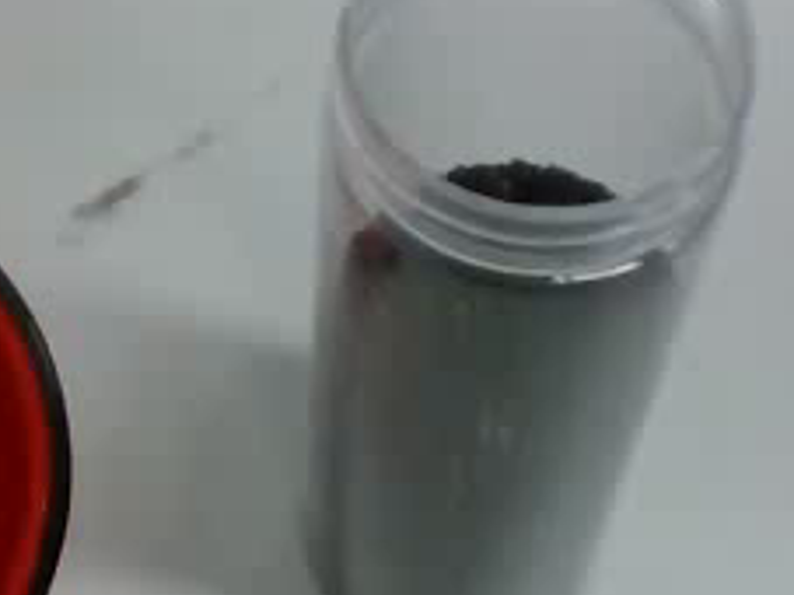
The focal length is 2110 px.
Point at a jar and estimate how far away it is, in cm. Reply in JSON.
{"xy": [543, 43], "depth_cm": 33.0}
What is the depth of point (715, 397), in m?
0.483
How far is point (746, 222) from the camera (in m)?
0.503
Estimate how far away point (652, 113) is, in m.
0.324
